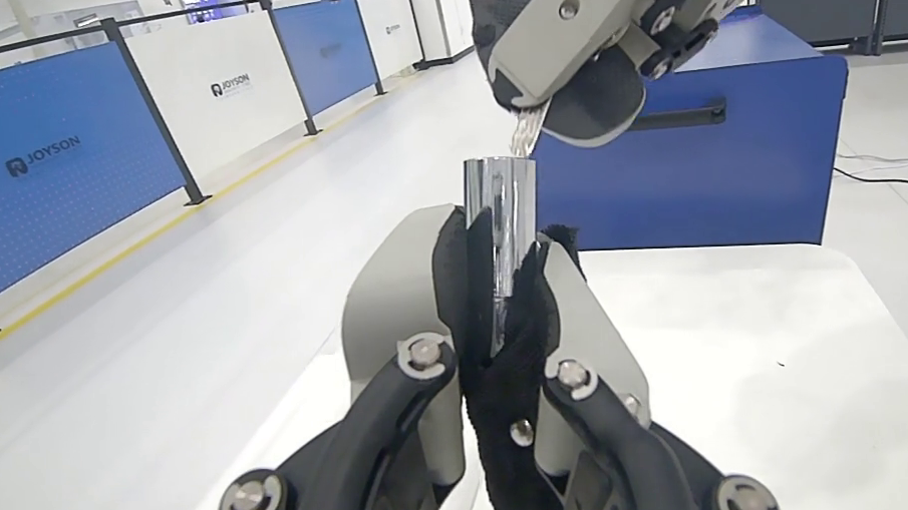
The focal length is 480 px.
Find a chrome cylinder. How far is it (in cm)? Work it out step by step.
Location: (499, 187)
Edge pixels: (499, 158), (503, 341)
Span in the image = sqrt((503 - 499)^2 + (341 - 158)^2) = 183 px
Physical span ≈ 4.6 cm
Depth = focal length * physical span / span in the image = 480 * 4.6 / 183 = 12.1 cm
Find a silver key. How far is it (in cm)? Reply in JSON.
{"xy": [530, 121], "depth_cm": 15.0}
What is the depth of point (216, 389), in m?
1.508
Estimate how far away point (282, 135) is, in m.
4.218
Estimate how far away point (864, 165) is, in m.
2.048
